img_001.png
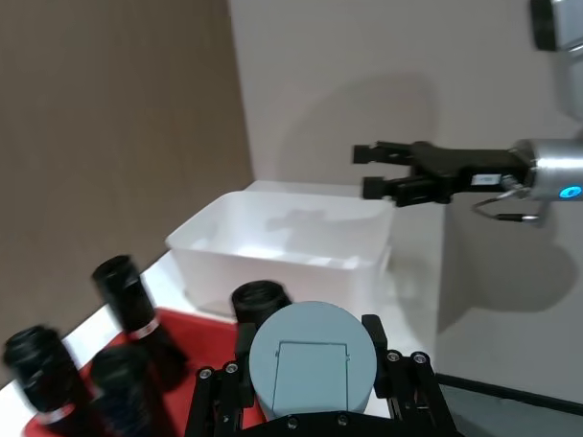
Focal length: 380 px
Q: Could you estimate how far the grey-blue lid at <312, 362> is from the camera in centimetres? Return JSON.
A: {"answer_cm": 15.4}
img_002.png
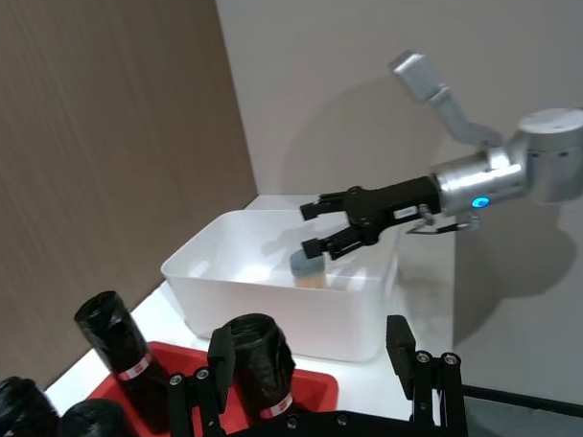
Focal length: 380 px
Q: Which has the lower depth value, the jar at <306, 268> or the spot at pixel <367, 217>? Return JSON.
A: {"answer": "spot at pixel <367, 217>"}
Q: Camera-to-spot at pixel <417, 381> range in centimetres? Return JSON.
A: {"answer_cm": 15.0}
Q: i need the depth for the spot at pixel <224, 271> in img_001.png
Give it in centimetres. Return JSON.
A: {"answer_cm": 49.6}
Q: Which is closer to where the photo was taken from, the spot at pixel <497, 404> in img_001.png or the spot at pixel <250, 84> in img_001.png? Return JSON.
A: {"answer": "spot at pixel <250, 84> in img_001.png"}
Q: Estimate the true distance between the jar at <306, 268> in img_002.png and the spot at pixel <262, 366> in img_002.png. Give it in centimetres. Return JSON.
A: {"answer_cm": 23.7}
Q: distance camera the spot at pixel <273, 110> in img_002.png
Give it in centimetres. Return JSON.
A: {"answer_cm": 88.3}
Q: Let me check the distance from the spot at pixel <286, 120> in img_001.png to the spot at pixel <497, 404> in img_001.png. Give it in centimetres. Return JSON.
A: {"answer_cm": 100.1}
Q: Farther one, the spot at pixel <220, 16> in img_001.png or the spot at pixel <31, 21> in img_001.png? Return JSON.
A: {"answer": "spot at pixel <220, 16> in img_001.png"}
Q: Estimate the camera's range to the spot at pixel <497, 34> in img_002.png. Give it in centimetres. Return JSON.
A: {"answer_cm": 66.8}
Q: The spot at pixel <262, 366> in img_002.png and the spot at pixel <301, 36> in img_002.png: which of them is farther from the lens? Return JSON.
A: {"answer": "spot at pixel <301, 36> in img_002.png"}
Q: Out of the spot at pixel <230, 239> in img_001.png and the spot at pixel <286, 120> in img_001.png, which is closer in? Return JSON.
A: {"answer": "spot at pixel <230, 239> in img_001.png"}
